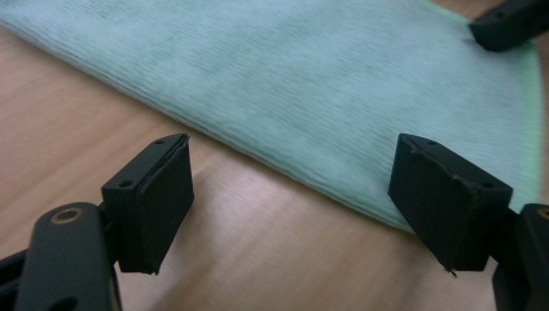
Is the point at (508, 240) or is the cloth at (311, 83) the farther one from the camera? The cloth at (311, 83) is more distant.
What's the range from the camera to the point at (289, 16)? Looks like 5.5in.
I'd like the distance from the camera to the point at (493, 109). Its depth is about 4.6in.
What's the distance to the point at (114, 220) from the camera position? 2.6in.
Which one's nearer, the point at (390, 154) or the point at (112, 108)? Going with the point at (390, 154).
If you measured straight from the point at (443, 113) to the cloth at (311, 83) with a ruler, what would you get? I'd say 2.2in.
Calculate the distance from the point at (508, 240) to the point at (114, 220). 3.6in
